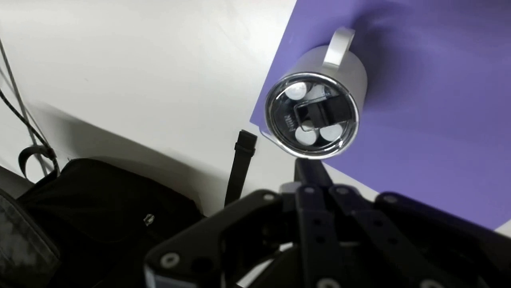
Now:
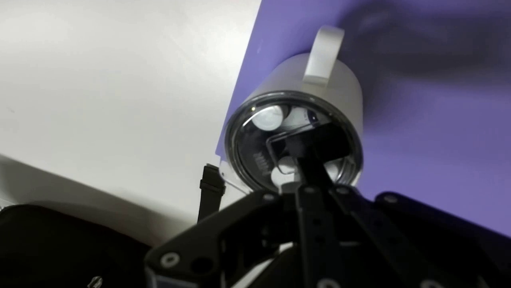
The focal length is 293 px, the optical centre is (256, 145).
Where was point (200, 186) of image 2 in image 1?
[235, 148]
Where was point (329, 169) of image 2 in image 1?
[337, 129]
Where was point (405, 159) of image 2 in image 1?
[399, 131]
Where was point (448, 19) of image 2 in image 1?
[436, 24]
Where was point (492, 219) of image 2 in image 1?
[465, 182]
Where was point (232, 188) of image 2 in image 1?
[260, 151]
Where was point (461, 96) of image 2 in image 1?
[444, 83]
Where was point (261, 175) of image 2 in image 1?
[288, 131]
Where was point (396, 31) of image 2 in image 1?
[396, 30]
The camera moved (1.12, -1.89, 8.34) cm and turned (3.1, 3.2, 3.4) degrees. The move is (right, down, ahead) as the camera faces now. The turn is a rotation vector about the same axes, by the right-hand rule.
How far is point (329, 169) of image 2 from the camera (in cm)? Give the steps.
In image 1: (337, 129)
Lens distortion: small
Corrected for the turn = (337, 129) rotated by (-3.1, -3.2, -3.4) degrees = (319, 141)
Shift in y = 141 − 169 = -28 px
Pixels from centre = 141 − 145 = -4 px
Depth = (focal length × move down − pixels from centre × move ahead) ÷ shift = (293 × (-1.89) − (-4) × 8.34) ÷ (-28) = (-553.77 − (-33.36)) ÷ (-28) = -520.41 ÷ (-28) = 18.6 cm
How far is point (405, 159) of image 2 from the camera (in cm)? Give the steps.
In image 1: (399, 131)
Lens distortion: small
Corrected for the turn = (399, 131) rotated by (-3.1, -3.2, -3.4) degrees = (378, 139)
Shift in x = 378 − 405 = -27 px
Pixels from centre = 378 − 256 = 122 px
Depth = (focal length × move right − pixels from centre × move ahead) ÷ shift = (293 × 1.12 − 122 × 8.34) ÷ (-27) = (328.16 − 1017.48) ÷ (-27) = -689.32 ÷ (-27) = 25.5 cm
